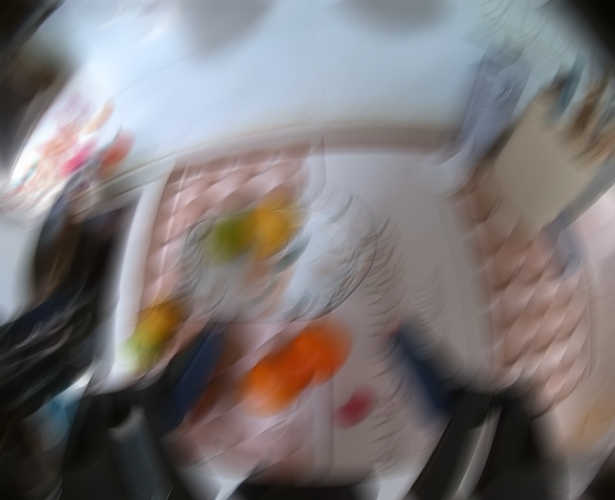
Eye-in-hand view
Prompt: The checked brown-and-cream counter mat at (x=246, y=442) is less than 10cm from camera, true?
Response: Nope.

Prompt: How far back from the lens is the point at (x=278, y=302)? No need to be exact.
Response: Roughly 29cm.

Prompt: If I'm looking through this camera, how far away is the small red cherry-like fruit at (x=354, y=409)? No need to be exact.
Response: It's 23cm away.

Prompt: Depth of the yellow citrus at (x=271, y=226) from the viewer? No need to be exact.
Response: The yellow citrus at (x=271, y=226) sits about 28cm away.

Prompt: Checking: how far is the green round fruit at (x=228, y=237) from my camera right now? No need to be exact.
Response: 29cm.

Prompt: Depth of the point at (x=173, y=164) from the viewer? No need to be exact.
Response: About 43cm from the camera.

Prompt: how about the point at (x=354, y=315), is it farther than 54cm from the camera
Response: Nope.

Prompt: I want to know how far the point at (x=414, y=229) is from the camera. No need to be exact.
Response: Somewhere near 32cm.

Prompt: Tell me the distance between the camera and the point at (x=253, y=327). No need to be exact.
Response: Approximately 30cm.

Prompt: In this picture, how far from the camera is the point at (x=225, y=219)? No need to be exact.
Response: Around 30cm.

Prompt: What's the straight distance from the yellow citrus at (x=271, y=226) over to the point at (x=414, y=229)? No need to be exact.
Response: My estimate is 20cm.

